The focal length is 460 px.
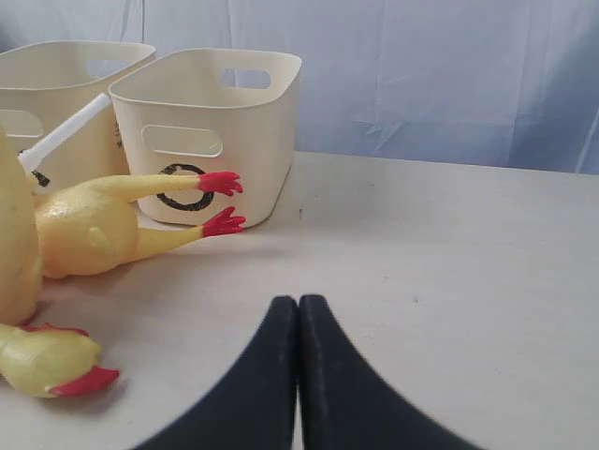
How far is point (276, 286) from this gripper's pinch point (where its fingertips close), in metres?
0.317

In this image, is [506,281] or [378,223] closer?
[506,281]

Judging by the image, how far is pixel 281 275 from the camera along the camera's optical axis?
44.8cm

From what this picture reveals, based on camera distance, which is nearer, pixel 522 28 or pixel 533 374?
pixel 533 374

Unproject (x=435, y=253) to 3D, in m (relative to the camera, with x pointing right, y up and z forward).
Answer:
(0.145, -0.051, 0.487)

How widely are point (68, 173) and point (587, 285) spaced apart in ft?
1.795

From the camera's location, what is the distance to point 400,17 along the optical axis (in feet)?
2.327

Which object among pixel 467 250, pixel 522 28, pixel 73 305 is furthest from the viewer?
pixel 522 28

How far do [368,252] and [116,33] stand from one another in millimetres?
625

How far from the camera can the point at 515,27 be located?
69.1 centimetres

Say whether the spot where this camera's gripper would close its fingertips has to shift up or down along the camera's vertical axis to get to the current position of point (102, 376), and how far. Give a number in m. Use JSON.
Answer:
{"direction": "down", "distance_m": 0.087}

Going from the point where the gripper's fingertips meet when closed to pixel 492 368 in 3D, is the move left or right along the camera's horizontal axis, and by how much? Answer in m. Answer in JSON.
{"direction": "right", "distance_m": 0.149}

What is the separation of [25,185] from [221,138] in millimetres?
166

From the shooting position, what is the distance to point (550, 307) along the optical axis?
0.417 metres

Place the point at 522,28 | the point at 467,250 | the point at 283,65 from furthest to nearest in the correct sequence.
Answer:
the point at 522,28 > the point at 283,65 > the point at 467,250

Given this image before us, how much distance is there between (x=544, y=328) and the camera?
1.288 ft

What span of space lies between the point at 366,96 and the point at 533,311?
47.2 centimetres

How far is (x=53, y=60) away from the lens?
666 mm

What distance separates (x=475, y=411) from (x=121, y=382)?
0.824 ft

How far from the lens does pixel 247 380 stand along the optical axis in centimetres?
7.8

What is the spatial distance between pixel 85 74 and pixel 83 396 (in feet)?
1.713

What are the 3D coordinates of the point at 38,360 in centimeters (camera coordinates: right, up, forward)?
(-17.0, -10.2, 30.5)

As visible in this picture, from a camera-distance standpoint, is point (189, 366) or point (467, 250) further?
point (467, 250)

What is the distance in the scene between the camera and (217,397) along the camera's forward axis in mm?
73

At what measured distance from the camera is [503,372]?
1.152 feet

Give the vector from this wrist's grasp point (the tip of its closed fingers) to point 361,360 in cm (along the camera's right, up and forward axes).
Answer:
(1.2, 0.4, -3.6)

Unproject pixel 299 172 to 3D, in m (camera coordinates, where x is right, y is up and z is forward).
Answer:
(0.003, 0.045, 0.648)
